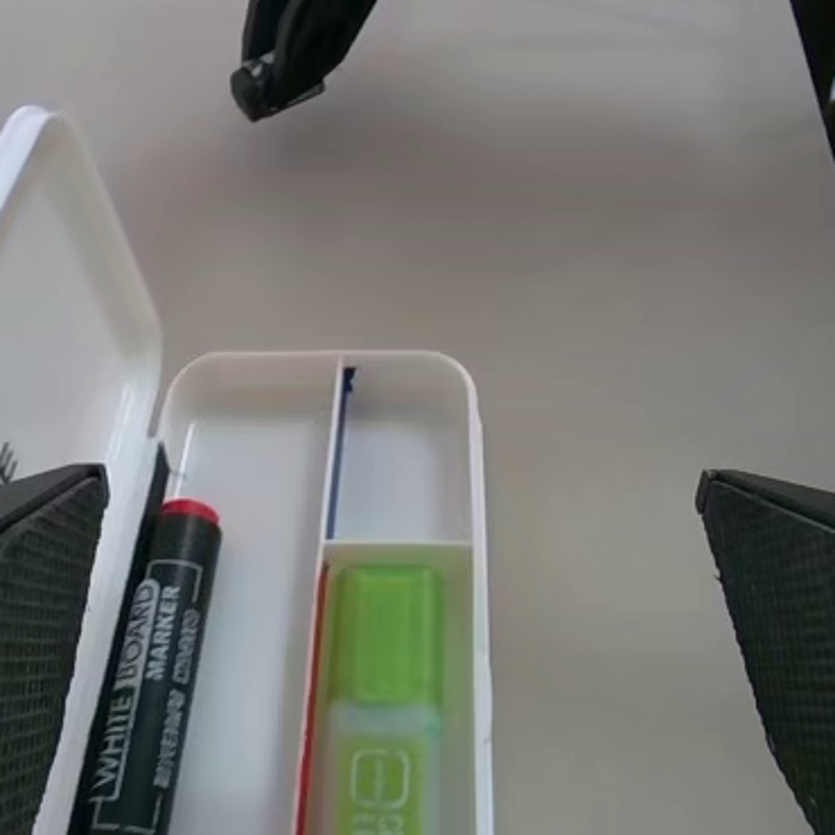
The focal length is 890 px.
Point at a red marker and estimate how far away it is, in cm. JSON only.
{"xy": [136, 761], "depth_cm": 17.5}
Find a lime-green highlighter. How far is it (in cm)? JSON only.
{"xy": [384, 761], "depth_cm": 17.6}
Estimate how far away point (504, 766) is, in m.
0.186
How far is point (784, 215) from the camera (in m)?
0.277
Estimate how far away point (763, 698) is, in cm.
8.9
